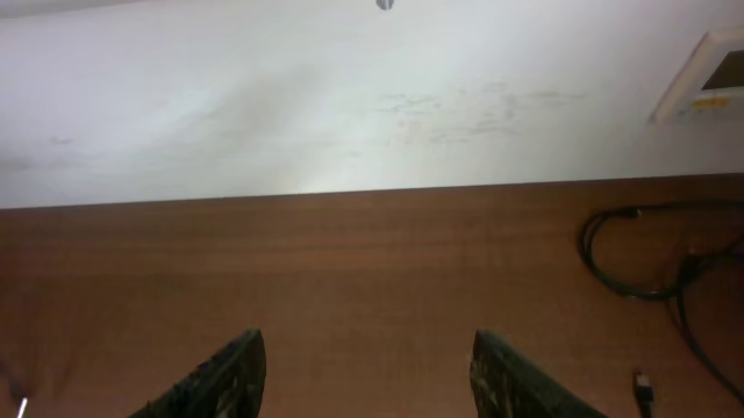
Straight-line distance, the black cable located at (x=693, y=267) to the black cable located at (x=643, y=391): 20.1cm.
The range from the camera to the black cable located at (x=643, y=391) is 44.9cm.
